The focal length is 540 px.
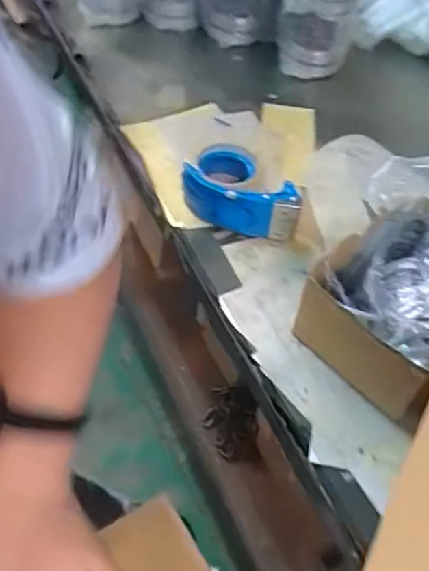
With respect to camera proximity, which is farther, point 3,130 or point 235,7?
point 235,7

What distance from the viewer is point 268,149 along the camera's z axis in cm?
80.1

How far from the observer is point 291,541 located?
2.564 ft

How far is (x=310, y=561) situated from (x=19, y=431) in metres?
0.568

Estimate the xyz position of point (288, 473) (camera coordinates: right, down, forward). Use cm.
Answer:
(11.5, 29.3, 80.6)

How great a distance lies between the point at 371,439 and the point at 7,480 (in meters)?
0.327

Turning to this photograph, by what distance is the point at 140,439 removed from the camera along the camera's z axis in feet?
4.349

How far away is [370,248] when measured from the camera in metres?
0.573

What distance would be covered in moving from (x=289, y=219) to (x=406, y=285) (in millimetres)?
163

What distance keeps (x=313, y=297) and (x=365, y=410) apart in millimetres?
127

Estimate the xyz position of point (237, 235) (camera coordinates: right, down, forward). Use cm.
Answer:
(3.0, -5.9, 67.3)

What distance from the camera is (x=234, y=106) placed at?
2.751 feet

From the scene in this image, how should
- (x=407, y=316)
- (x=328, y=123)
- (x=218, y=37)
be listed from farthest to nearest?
(x=218, y=37), (x=328, y=123), (x=407, y=316)

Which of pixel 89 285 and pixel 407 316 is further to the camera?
pixel 407 316

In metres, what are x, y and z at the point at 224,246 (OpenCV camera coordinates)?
(0.013, -0.045, 0.662)

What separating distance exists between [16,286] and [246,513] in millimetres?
665

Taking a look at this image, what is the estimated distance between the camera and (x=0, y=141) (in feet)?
0.841

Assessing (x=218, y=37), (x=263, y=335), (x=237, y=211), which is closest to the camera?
(x=263, y=335)

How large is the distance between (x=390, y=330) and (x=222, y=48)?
2.112ft

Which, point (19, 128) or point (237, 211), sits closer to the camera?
point (19, 128)

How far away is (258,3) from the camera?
35.67 inches

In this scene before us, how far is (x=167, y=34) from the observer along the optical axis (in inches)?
39.80

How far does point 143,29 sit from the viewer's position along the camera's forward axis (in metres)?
0.999
